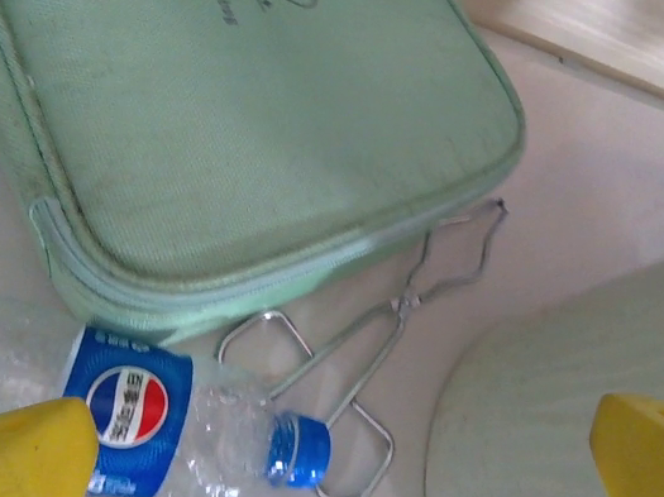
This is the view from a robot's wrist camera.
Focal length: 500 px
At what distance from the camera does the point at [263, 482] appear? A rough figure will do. About 9 inches from the camera.
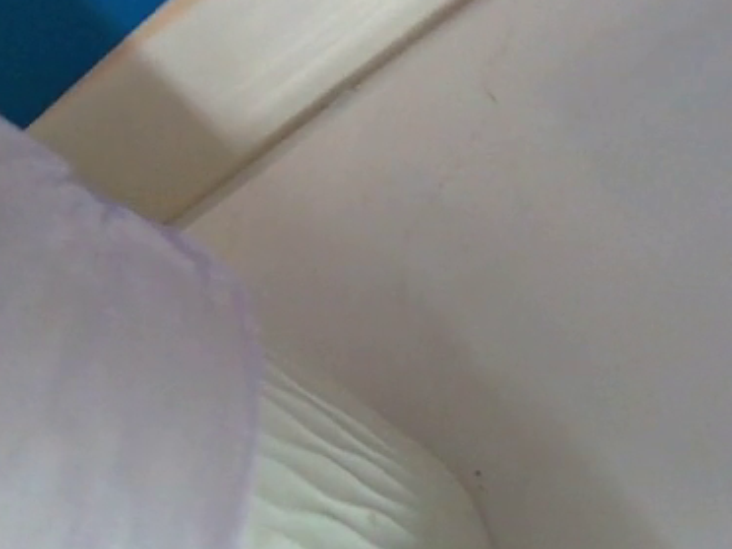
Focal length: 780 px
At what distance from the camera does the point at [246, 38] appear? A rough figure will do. About 22 inches from the camera.
